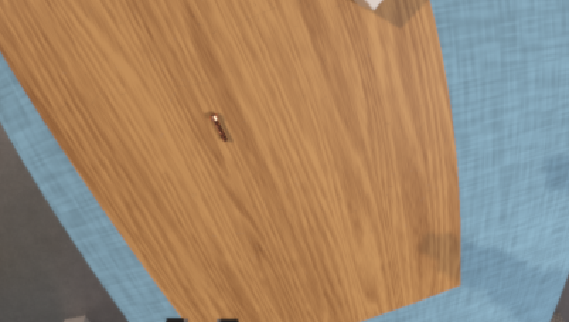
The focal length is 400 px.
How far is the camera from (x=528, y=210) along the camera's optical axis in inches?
14.77

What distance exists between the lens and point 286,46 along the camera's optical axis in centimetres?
26.9

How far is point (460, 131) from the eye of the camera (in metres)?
0.320

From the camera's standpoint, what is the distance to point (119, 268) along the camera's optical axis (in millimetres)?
337

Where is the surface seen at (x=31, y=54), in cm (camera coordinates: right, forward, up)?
(-17.2, 23.8, 8.2)

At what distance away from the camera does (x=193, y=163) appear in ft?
0.980

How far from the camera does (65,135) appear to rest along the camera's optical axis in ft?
0.886

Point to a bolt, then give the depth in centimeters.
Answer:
(218, 126), 28.3 centimeters

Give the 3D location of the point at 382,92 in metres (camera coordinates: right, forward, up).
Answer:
(0.074, 0.294, 0.051)

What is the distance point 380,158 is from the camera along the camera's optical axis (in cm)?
32.0

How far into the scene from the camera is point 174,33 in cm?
25.2
